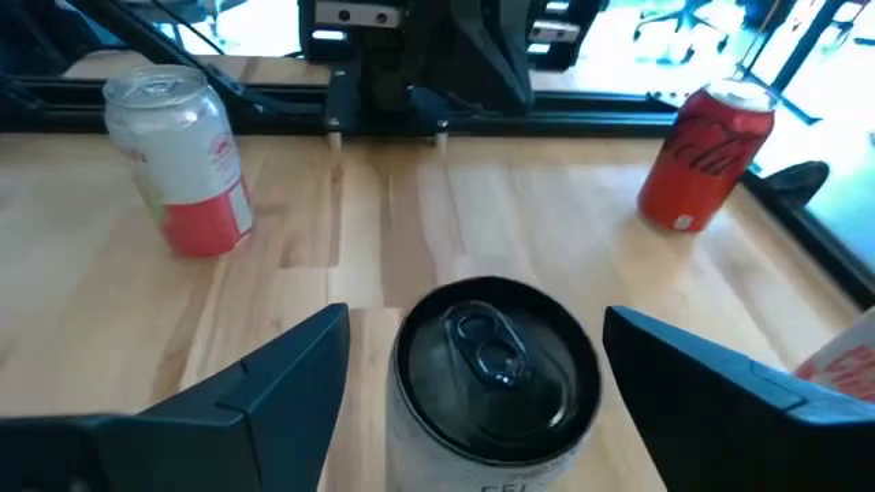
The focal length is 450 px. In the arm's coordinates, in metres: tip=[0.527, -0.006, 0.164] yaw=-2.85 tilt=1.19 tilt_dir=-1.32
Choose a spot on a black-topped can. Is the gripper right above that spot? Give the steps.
Black-topped can: at (494, 394)
Spot straight below the gripper: (484, 344)
Gap right in the picture ~ 0.001 m
Gap up in the picture ~ -0.014 m
Picture right, in the arm's axes = (cos(yaw), sin(yaw)) = (cos(-2.85), sin(-2.85)) = (-0.958, -0.287)
Picture up, in the arm's axes = (-sin(yaw), cos(yaw)) = (0.287, -0.958)
Move = gap right * picture right + gap up * picture up = 0.001 * (-0.958, -0.287) + (-0.014) * (0.287, -0.958) = (-0.005, 0.013) m
Goal = tip + move = (0.527, -0.006) + (-0.005, 0.013) = (0.522, 0.007) m
Length of the move = sqrt((-0.005)**2 + 0.013**2) = 0.014 m
Lined up (within 0.02 m)? 0.014 < 0.02, so yes
